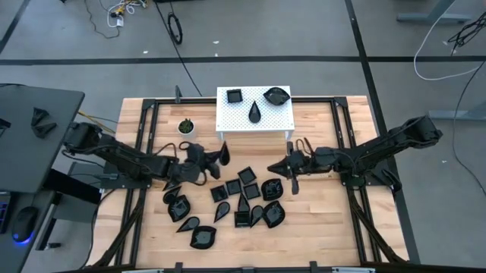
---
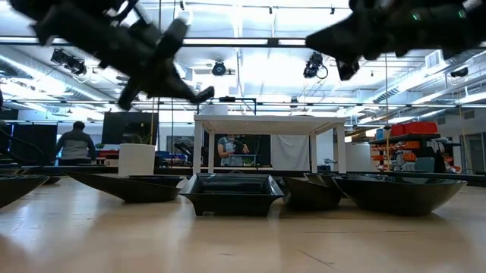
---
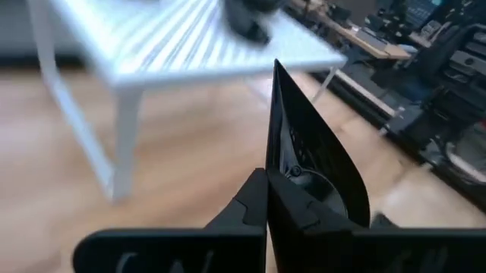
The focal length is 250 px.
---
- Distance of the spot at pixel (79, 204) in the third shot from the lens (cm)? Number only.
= 20.9
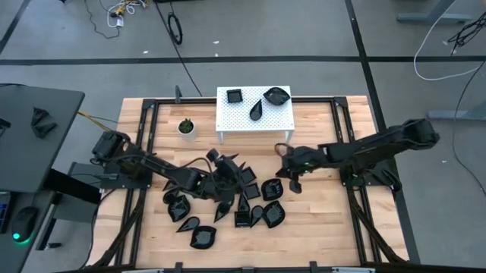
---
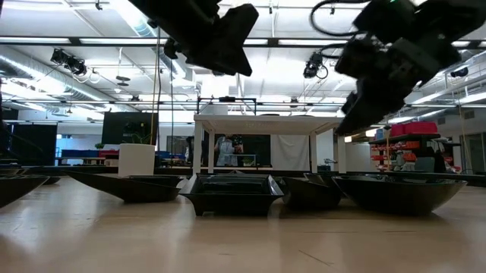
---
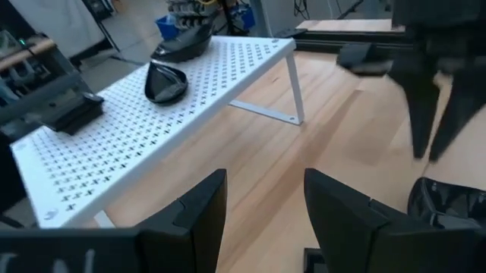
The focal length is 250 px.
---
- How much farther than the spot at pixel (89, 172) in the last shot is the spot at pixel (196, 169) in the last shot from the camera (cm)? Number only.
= 17.5
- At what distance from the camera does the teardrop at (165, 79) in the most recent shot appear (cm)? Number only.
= 29.5
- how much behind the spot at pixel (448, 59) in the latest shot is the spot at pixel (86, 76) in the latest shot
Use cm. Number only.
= 328.8
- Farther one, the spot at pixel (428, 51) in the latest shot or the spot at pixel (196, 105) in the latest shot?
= spot at pixel (196, 105) in the latest shot
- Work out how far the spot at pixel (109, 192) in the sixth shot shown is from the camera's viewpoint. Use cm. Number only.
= 19.5
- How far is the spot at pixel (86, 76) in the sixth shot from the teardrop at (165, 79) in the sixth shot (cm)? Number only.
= 393.5
